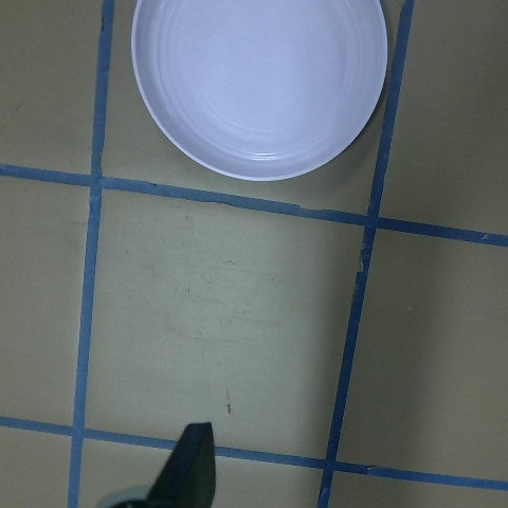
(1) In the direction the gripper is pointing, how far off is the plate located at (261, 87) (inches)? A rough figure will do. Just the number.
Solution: 11
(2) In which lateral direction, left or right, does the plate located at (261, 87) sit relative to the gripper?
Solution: left
